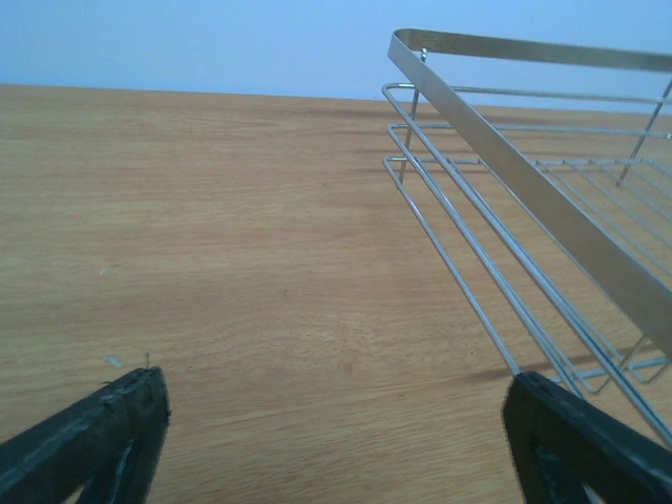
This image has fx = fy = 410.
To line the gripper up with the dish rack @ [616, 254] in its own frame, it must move 0.7 inches up.
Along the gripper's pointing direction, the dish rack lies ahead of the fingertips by 1.5 inches.
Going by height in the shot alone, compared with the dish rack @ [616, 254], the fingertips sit lower.
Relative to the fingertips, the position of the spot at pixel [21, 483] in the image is lower.
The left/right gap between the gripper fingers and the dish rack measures 3.3 inches right.
